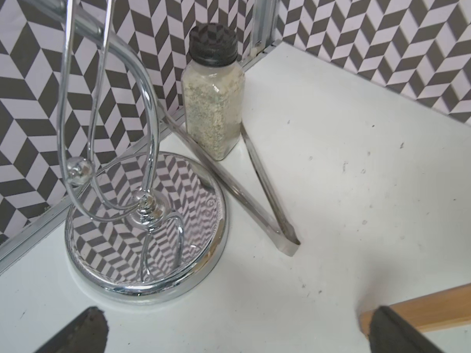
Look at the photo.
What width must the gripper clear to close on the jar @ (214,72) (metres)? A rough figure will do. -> Close to 0.06 m.
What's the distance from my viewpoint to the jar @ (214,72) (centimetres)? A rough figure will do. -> 25 cm.
